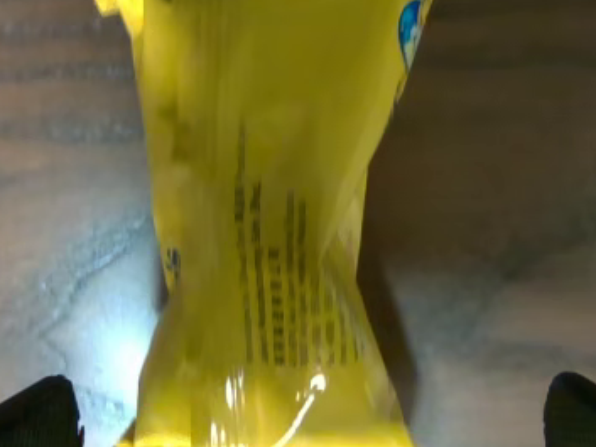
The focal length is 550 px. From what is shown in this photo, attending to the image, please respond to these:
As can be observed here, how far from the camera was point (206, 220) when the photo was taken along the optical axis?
0.090 m

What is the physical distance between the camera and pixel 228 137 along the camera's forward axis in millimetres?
87

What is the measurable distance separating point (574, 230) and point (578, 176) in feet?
0.038

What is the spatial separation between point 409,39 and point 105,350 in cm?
9.4

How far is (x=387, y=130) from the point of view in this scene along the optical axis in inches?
4.49

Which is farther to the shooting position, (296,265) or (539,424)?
(539,424)

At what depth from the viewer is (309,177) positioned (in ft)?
0.289

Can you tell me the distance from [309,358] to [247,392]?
0.039ft

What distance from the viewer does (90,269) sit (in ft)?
0.403

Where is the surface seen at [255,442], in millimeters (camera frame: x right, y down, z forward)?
(-7, 37, 93)

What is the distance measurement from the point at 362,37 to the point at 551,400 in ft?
0.226

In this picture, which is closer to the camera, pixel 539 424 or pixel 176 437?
pixel 176 437

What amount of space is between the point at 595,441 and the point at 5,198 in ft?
0.398

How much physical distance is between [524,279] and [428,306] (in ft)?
0.071

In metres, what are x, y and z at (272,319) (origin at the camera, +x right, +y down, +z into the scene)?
(-0.004, 0.016, 0.091)

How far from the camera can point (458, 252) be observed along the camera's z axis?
0.389 ft

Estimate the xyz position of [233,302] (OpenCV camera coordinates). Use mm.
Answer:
(-11, 13, 91)

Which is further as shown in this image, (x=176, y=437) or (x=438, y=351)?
(x=438, y=351)

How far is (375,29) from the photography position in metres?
0.086

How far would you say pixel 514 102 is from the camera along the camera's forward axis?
11.2 cm

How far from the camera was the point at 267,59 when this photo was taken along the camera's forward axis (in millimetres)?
85
